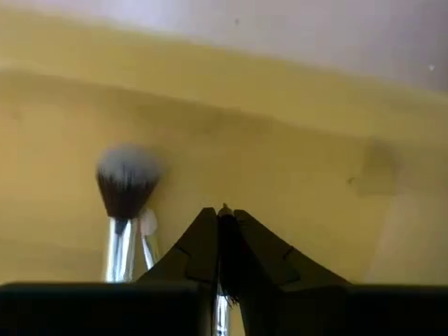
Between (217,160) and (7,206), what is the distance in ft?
0.287

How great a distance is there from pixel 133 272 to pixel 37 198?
4.9cm

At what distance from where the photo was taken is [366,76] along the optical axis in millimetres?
115

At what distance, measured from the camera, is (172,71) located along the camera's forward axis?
0.360 feet

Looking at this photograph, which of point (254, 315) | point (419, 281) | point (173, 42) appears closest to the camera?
point (254, 315)

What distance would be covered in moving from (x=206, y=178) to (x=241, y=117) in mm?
27

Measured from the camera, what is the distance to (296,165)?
120mm

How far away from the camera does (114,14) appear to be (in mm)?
105

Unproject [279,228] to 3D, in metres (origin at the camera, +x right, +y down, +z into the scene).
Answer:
(0.022, 0.025, 0.125)

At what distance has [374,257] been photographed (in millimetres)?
130

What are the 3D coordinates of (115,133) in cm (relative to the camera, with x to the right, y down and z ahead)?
(-4.1, -1.3, 11.3)

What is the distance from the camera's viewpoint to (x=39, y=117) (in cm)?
10.9

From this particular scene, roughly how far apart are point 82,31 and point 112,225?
2.89 inches

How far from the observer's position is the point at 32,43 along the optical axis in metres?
0.104

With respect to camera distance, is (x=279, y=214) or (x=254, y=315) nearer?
(x=254, y=315)

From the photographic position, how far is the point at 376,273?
131mm
